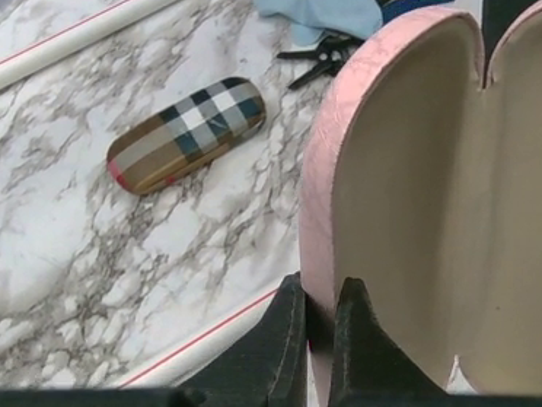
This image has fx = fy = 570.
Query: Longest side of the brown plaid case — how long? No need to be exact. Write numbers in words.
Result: six inches
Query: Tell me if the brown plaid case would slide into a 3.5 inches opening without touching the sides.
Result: yes
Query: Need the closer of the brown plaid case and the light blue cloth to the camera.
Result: the brown plaid case
